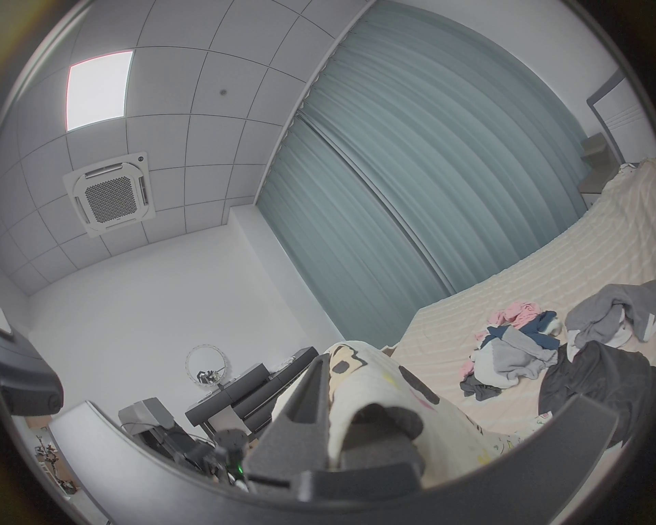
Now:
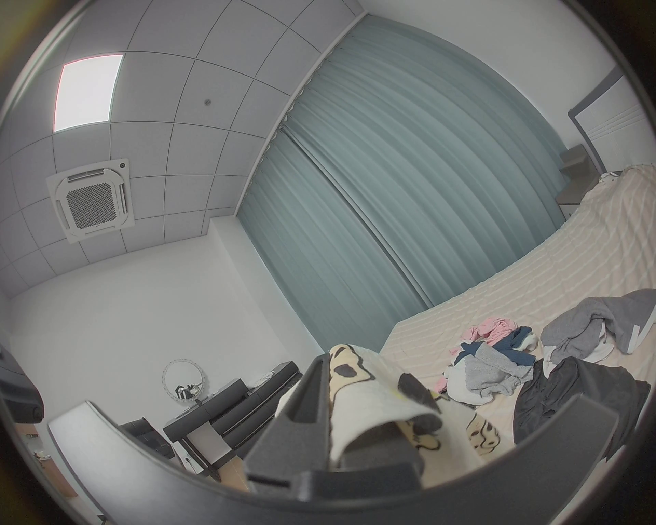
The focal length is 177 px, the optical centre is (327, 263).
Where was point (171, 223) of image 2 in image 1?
[191, 213]
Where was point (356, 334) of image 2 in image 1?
[376, 320]
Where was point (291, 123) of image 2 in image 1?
[309, 110]
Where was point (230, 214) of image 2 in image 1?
[249, 203]
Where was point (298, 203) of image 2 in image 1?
[318, 190]
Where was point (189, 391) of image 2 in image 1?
[209, 376]
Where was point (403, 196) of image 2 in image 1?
[426, 180]
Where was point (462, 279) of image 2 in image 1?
[485, 266]
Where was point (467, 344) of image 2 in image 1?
[494, 328]
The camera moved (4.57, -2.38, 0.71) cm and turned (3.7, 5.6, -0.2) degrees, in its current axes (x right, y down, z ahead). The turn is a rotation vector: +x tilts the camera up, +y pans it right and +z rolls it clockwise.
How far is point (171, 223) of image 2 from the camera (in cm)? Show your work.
Match in image 1: (191, 213)
Lens distortion: too large to triangulate
Depth by eye ≈ 192.7 cm
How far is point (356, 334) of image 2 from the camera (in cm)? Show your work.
Match in image 1: (376, 320)
Lens distortion: small
With the camera's turn undone = (376, 320) rotated by (-3.7, -5.6, 0.2) degrees = (358, 332)
Shift in x = 358 - 356 = 2 px, too small to triangulate
Depth by eye ≈ 197.8 cm
